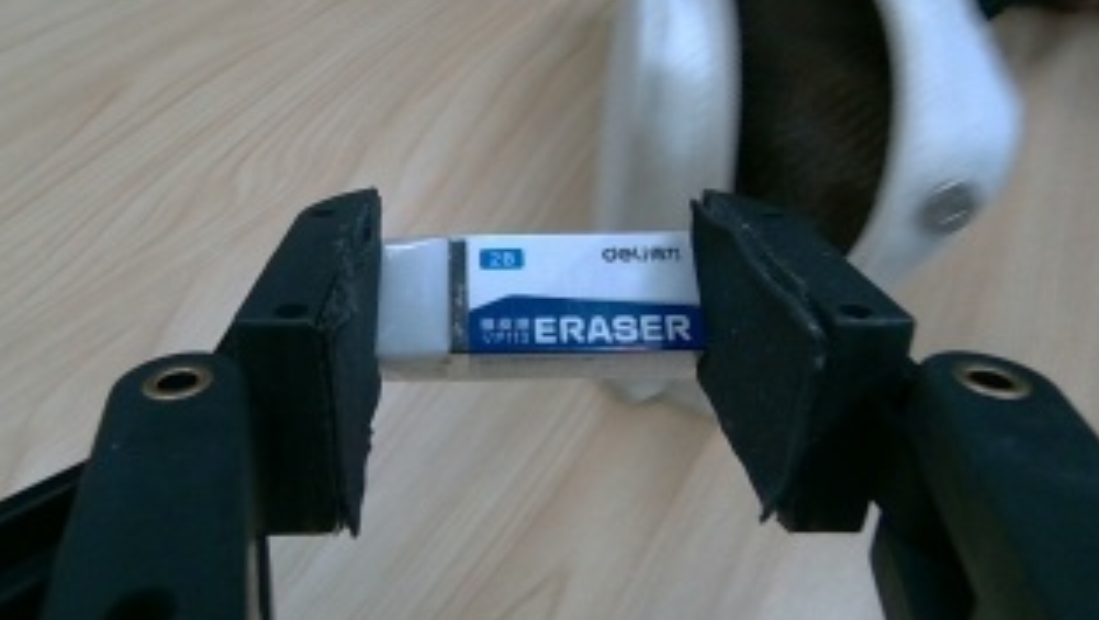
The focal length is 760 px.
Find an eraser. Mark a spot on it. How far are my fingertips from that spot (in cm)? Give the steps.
Where the fingertips would meet: pixel (558, 287), depth ≈ 11.2 cm
Eraser: pixel (509, 306), depth ≈ 10.1 cm
Forward = object depth − fingertip depth = 10.1 − 11.2 = -1.1 cm
Right of the fingertips ≈ -0.7 cm
Down from the fingertips ≈ 0.2 cm
Straight-line distance = √(forward² + right² + down²) = √((-1.1)² + (-0.7)² + 0.2²) = 1.3 cm
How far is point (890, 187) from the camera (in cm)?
14.6
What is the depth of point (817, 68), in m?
0.184
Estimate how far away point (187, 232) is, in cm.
24.0
